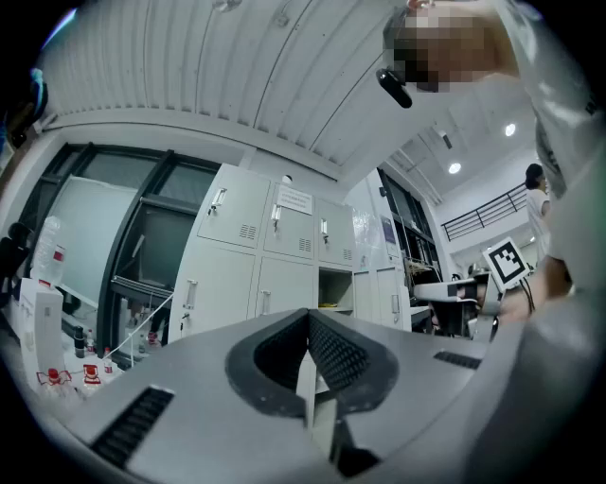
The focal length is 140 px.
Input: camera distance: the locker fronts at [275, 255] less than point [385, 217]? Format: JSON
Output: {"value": true}
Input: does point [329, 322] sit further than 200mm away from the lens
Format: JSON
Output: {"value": false}
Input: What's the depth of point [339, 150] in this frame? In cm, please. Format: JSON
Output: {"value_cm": 158.0}
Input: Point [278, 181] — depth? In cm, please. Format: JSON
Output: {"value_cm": 80.0}
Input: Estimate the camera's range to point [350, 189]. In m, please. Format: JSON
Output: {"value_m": 1.860}
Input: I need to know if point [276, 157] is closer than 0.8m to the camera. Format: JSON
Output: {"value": false}
